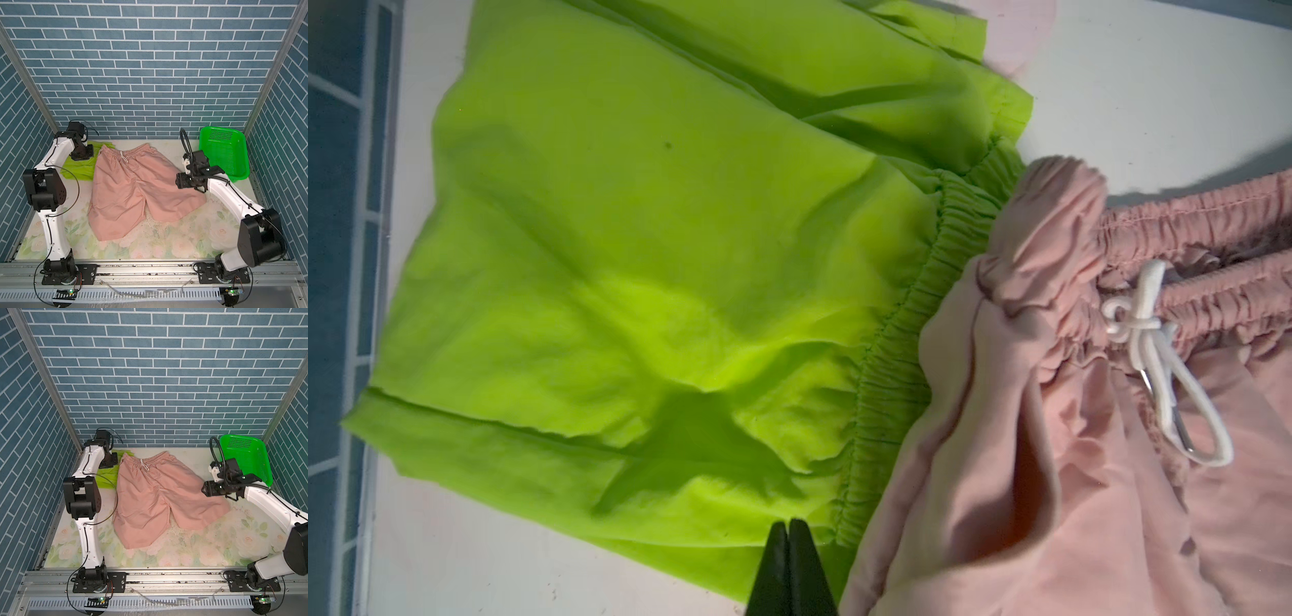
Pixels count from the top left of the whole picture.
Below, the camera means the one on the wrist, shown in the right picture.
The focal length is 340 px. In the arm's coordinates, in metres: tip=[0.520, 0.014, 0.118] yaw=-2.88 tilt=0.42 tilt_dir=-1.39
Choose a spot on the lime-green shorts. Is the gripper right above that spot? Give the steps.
Lime-green shorts: at (627, 266)
Spot straight below the gripper: (779, 446)
Offset right in the picture ≈ -0.068 m
Offset up in the picture ≈ 0.076 m
Picture right, in the arm's axes = (cos(yaw), sin(yaw)) = (cos(-2.88), sin(-2.88)) = (-0.966, -0.259)
Picture up, in the arm's axes = (-sin(yaw), cos(yaw)) = (0.259, -0.966)
Move = offset right * picture right + offset up * picture up = -0.068 * (-0.966, -0.259) + 0.076 * (0.259, -0.966) = (0.085, -0.056) m
Goal = tip + move = (0.520, 0.014) + (0.085, -0.056) = (0.605, -0.042) m
Distance to move = sqrt(0.085^2 + (-0.056)^2) = 0.102 m
Lined up (within 0.02 m)? 0.102 >= 0.02, so no
